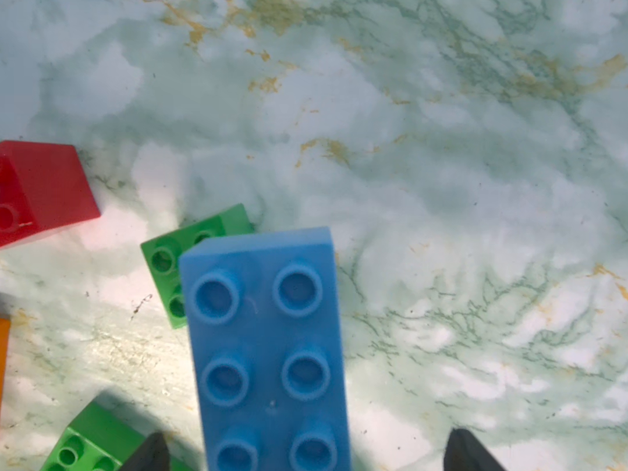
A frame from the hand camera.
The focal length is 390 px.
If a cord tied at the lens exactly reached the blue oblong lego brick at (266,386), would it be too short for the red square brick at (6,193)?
yes

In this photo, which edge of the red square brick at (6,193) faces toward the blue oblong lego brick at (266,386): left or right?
right

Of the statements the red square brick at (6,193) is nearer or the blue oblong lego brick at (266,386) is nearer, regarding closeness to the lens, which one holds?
the blue oblong lego brick is nearer

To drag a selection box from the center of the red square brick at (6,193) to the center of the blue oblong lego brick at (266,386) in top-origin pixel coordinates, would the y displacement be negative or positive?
positive

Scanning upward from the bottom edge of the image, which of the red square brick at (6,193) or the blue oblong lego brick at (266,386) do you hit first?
the blue oblong lego brick

